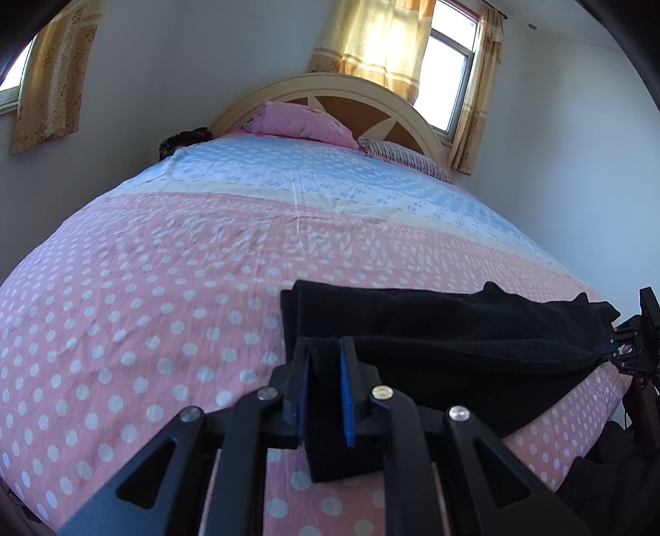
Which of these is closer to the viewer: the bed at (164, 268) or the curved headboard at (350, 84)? the bed
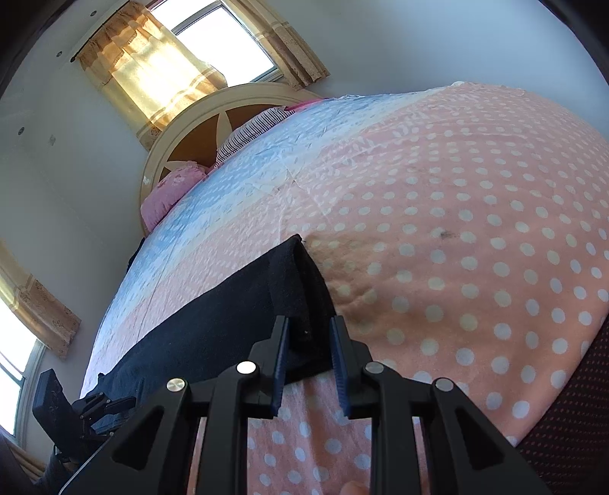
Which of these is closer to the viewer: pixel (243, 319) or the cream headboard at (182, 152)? pixel (243, 319)
